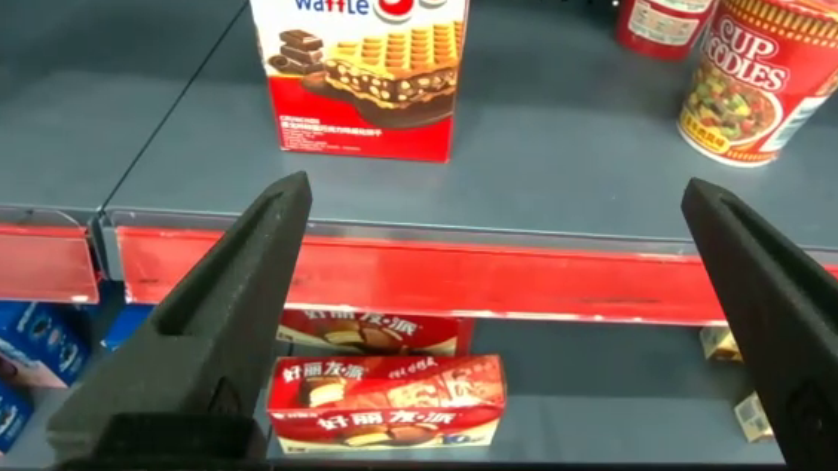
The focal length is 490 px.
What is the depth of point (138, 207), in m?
0.246
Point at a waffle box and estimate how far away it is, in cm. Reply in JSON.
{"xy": [357, 42], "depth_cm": 24.8}
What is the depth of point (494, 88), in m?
0.369
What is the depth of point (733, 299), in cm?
10.1
